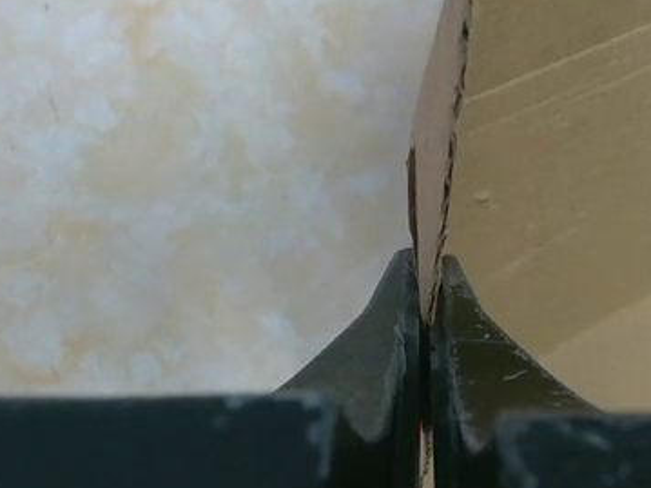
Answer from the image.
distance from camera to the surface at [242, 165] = 38.4cm
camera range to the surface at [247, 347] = 37.2cm
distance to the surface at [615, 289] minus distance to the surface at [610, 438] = 24.7cm
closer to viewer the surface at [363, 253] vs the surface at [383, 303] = the surface at [383, 303]
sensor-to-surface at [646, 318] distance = 38.0cm
